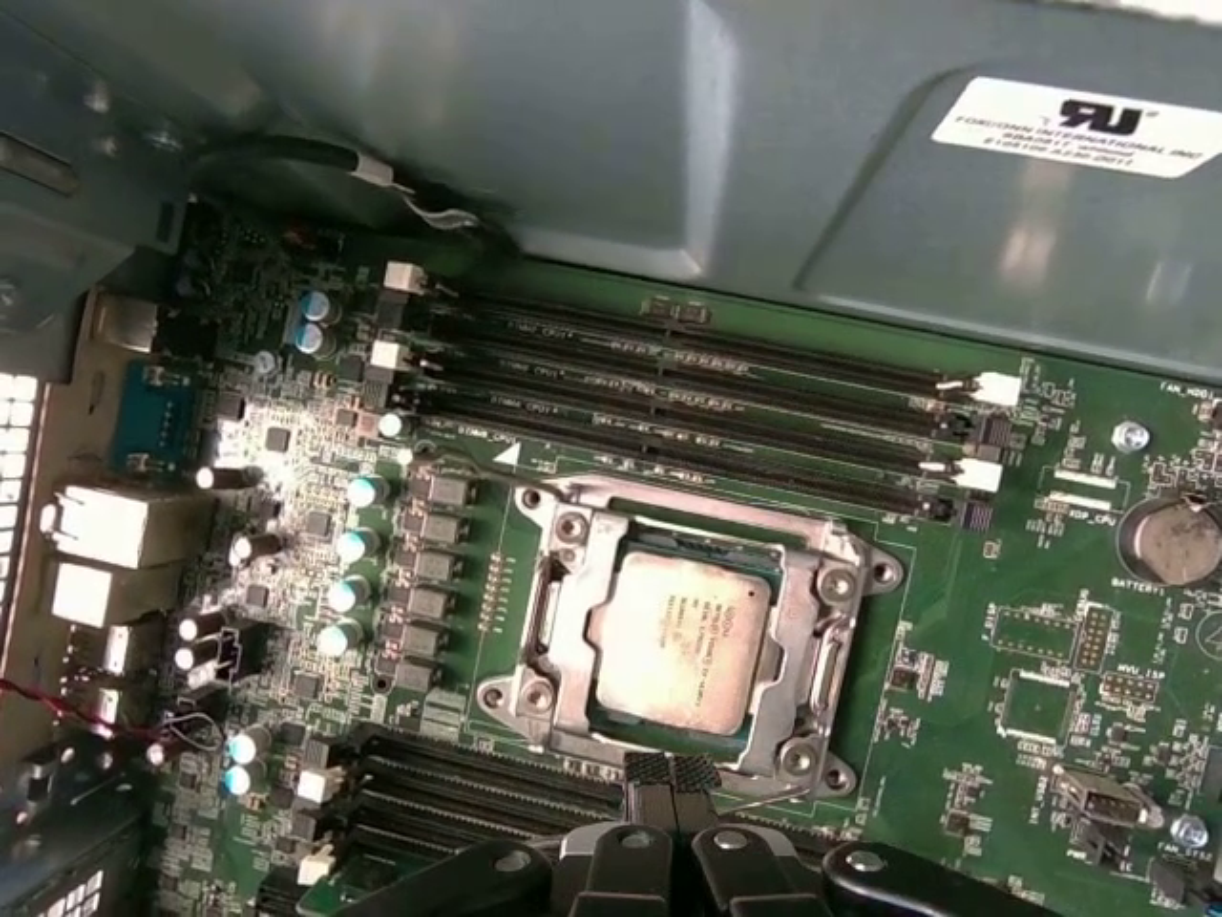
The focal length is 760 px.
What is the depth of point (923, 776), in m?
0.20
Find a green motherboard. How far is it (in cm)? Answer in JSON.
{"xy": [993, 652], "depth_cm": 19.3}
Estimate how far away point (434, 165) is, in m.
0.16
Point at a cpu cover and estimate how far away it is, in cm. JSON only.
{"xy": [711, 522], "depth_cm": 19.8}
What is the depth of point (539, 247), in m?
0.20
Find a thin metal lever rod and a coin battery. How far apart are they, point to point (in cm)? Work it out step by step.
Thin metal lever rod: pixel (772, 797), depth ≈ 19.7 cm
Coin battery: pixel (1169, 541), depth ≈ 18.3 cm
Offset across the image ≈ 11.7 cm
Depth offset = 19.7 - 18.3 = 1.4 cm
Distance = √(offset across the image² + depth offset²) = √(11.7² + 1.4²) = 11.8 cm
